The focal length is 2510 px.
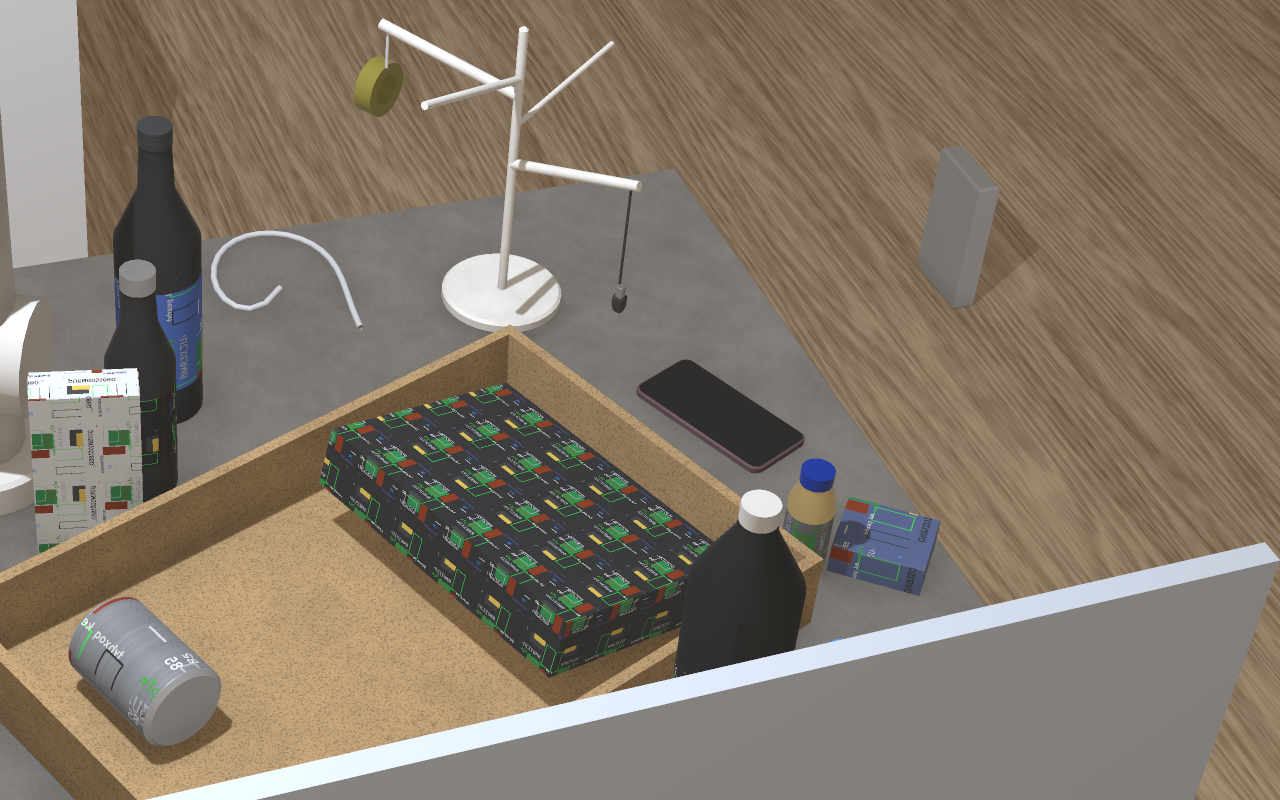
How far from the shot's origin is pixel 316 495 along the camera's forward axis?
7.308ft

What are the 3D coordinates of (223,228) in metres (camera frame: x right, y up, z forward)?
(-0.650, 0.268, 3.921)

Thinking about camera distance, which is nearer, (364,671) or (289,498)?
(364,671)

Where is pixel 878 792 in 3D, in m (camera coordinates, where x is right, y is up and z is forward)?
(0.170, -0.280, 1.794)

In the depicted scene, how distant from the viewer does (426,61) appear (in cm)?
435.7

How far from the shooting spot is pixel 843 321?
3.900m

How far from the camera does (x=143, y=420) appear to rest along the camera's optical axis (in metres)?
2.143

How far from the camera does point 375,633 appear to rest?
2.103 m

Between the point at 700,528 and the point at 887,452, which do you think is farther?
the point at 887,452

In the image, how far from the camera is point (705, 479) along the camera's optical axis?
218.8cm

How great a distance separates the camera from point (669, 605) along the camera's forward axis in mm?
2094

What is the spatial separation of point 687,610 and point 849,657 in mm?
208

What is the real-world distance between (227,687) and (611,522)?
350 mm

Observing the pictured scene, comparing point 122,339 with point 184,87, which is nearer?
point 122,339

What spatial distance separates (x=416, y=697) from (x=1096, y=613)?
23.15 inches

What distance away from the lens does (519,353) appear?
7.605ft

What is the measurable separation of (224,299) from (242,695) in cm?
52.4
